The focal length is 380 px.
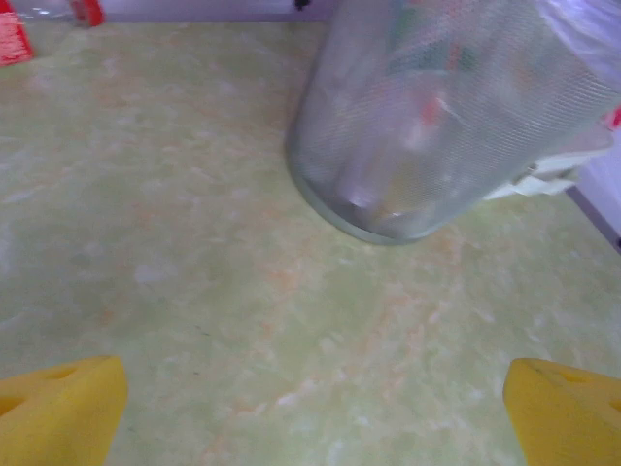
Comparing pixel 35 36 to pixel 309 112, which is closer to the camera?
pixel 309 112

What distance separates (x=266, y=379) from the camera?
300mm

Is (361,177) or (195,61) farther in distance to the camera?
(195,61)

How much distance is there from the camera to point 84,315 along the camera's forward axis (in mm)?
275

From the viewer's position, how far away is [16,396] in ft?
0.229

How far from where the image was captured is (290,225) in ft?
1.255

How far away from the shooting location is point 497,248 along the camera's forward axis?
0.481 meters

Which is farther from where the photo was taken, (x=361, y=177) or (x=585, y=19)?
(x=361, y=177)

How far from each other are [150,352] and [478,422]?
295mm

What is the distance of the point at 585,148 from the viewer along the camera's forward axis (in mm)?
503

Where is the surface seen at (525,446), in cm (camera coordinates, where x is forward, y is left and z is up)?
(8.6, -4.9, -4.9)

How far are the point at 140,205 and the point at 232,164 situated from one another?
0.336 ft

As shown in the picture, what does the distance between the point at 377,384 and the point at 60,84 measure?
40.9 cm

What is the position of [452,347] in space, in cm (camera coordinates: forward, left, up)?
(38.0, -14.2, -11.5)

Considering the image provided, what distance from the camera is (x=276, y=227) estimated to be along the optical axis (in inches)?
14.77

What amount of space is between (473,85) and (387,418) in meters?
0.265

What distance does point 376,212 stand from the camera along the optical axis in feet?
1.209

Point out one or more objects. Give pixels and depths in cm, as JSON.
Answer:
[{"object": "bin", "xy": [436, 127], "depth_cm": 27.2}]
